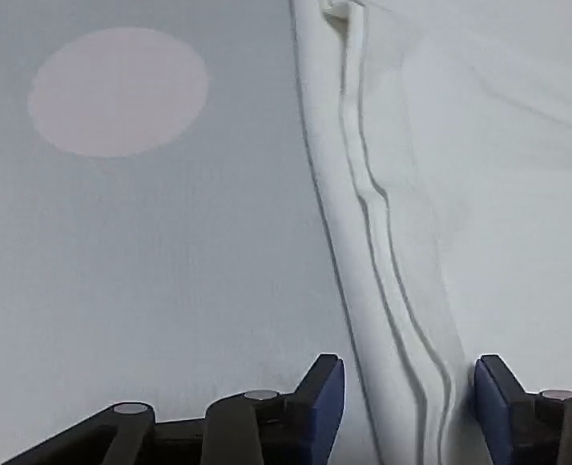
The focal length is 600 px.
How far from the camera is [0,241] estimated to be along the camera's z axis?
17.6 cm

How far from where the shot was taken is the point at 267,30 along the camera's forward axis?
0.852 feet

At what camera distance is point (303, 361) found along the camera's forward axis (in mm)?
171

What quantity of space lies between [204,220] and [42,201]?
0.185ft

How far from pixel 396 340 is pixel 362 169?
6.3cm

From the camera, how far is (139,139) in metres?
0.21

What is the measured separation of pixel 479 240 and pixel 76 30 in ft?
0.62

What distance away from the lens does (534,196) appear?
196 mm

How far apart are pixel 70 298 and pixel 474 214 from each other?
0.13 metres

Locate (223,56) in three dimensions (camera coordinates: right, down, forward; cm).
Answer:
(-2.8, -7.4, 24.4)

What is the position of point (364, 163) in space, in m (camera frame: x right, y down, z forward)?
(0.026, -0.023, 0.195)

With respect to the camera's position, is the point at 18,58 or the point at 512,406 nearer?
the point at 512,406

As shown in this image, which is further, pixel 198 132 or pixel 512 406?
pixel 198 132

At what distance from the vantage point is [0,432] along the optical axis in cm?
14.3

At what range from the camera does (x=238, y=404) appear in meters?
0.10

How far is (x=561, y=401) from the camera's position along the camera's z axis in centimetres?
9.3

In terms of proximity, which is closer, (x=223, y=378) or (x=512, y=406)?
(x=512, y=406)

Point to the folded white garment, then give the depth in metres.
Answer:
(539,143), 0.212 metres

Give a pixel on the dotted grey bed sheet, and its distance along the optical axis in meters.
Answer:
[10,192], 0.187 meters
